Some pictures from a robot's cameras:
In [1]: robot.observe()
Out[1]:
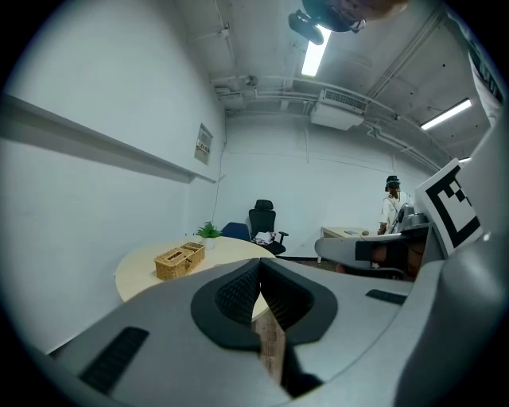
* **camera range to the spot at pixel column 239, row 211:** 7ft
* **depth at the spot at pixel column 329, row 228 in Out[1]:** 7ft
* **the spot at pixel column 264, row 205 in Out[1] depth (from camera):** 7ft
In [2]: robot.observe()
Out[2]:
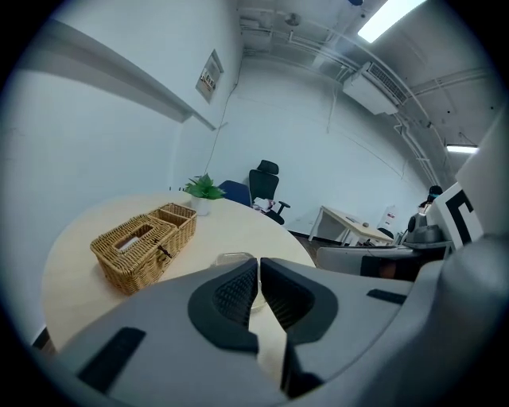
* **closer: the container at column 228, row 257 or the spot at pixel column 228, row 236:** The container at column 228, row 257
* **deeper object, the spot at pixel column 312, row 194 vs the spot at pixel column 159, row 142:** The spot at pixel column 312, row 194
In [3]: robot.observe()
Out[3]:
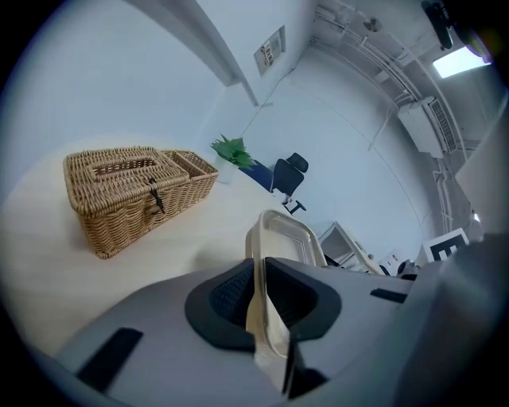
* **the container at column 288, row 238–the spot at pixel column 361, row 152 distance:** 7ft
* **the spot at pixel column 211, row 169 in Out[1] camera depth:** 7ft
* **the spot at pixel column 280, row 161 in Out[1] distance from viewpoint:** 7ft
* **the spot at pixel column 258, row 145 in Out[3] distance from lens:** 6ft
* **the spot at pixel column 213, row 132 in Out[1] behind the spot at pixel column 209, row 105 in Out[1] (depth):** 1ft
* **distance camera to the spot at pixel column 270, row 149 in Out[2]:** 6ft
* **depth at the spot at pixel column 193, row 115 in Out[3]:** 3ft
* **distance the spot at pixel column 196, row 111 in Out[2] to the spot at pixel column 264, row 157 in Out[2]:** 4ft
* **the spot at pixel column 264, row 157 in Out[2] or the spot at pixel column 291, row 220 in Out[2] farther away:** The spot at pixel column 291, row 220 in Out[2]
